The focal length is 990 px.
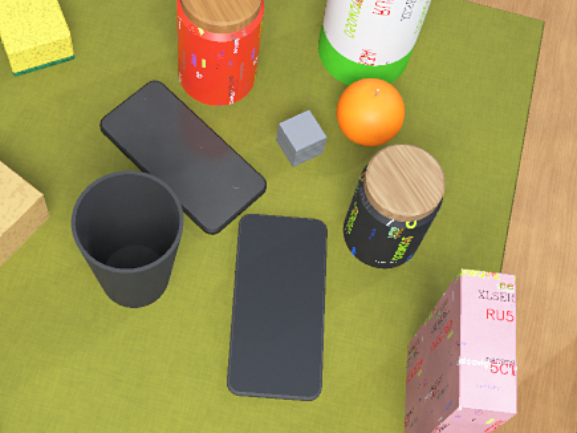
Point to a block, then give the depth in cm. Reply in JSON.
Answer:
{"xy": [301, 138], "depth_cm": 86.3}

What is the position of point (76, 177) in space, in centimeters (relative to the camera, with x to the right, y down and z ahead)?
(-18.6, -3.4, 86.2)

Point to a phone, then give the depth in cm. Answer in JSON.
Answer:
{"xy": [279, 308], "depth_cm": 82.1}

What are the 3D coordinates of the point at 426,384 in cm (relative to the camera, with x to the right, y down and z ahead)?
(10.2, 12.4, 73.3)

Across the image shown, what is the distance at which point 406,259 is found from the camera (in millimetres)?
843

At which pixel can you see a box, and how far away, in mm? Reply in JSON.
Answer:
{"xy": [462, 368], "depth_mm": 636}

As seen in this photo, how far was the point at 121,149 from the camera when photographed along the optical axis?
87.0cm

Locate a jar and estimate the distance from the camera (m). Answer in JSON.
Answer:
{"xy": [394, 206], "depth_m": 0.754}

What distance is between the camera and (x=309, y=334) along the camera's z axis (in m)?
0.81

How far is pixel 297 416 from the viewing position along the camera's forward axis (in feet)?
2.60

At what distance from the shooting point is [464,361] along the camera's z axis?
2.093 feet

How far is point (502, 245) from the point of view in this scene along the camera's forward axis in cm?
87.4

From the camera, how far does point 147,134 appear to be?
34.50 inches

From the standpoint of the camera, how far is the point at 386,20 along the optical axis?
829 mm
